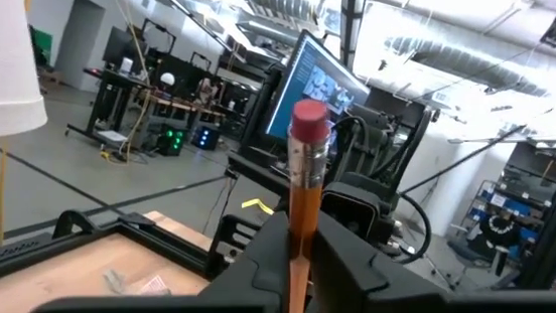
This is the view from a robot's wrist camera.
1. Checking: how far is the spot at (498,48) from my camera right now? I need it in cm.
~382 centimeters.
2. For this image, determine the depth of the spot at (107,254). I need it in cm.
~57 centimeters.
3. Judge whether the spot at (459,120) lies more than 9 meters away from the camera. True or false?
False.
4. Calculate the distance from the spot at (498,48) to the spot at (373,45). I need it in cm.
~144 centimeters.
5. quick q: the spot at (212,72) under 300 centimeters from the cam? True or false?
False.
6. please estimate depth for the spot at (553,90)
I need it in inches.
~149 inches.
